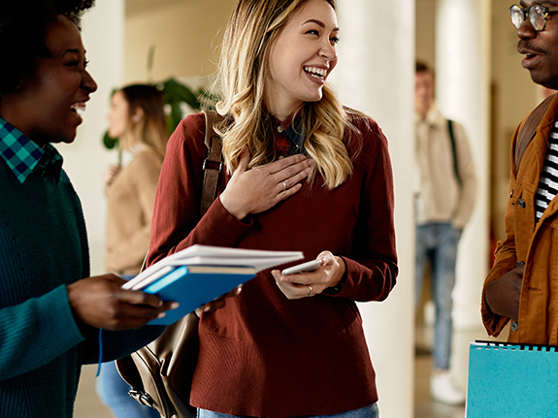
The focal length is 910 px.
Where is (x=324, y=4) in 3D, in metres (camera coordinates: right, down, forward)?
(0.10, -0.45, 2.02)

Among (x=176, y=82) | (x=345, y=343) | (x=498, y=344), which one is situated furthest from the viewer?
(x=176, y=82)

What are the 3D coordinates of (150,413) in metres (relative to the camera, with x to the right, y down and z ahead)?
(-0.54, 0.87, 3.82)

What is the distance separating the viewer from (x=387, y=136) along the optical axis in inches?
158

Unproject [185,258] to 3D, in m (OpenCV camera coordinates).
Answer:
(-0.13, 0.07, 1.25)

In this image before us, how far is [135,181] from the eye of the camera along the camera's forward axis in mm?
4055

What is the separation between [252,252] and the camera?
1.34m

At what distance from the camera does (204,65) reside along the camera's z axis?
41.1 ft

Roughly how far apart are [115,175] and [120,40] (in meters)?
3.67

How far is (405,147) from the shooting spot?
4111 millimetres

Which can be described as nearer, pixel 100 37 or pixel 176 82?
pixel 176 82

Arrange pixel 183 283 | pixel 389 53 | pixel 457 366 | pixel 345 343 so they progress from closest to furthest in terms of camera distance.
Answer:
pixel 183 283, pixel 345 343, pixel 389 53, pixel 457 366

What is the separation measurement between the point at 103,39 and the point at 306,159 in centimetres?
602

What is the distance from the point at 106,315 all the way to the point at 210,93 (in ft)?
3.22

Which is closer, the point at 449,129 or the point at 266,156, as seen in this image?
the point at 266,156

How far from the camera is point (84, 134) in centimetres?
760

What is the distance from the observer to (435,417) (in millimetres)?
5426

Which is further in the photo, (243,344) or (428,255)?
(428,255)

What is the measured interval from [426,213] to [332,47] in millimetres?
4158

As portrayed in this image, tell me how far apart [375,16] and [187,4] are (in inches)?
386

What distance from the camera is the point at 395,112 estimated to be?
4077 millimetres

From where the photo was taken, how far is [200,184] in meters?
1.99

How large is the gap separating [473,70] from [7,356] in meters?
7.70
